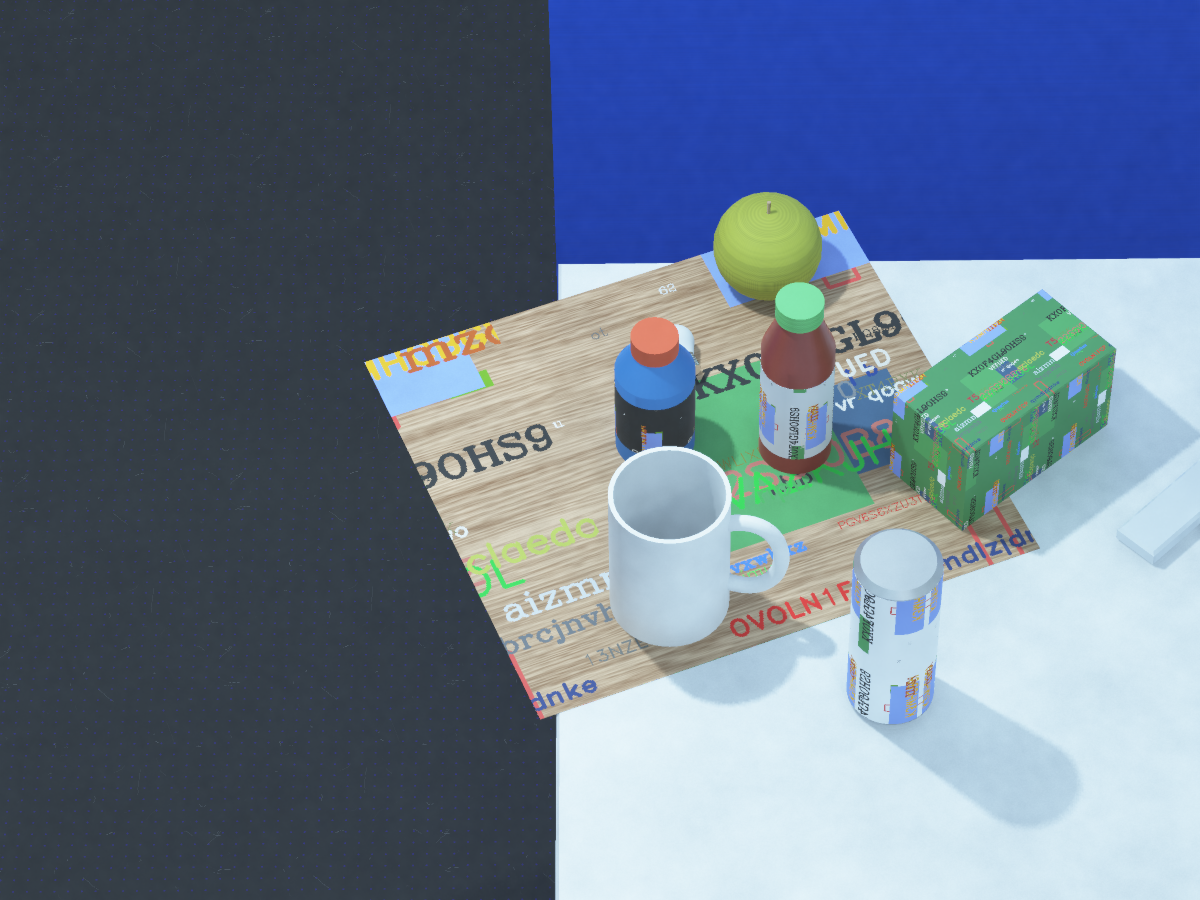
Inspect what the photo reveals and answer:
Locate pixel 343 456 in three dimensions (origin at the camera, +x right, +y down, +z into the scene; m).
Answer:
(-0.211, 0.005, 3.655)

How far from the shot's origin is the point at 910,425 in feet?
9.048

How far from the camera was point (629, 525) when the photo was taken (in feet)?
8.963

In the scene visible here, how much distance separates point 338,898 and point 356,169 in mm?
748

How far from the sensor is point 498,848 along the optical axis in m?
3.414

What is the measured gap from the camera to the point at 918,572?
2.594 metres

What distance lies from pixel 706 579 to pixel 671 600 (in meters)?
0.025

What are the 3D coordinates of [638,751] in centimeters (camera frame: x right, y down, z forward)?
(2.3, 18.2, 268.0)

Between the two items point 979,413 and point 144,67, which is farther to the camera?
point 144,67

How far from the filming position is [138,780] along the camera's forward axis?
345.7 cm

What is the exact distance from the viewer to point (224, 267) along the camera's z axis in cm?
378.5

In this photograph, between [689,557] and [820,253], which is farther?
[820,253]

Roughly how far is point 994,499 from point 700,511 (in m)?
0.194

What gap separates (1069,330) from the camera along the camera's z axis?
2.781 meters

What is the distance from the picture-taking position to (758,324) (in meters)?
2.888

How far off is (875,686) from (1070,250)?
32.43 inches

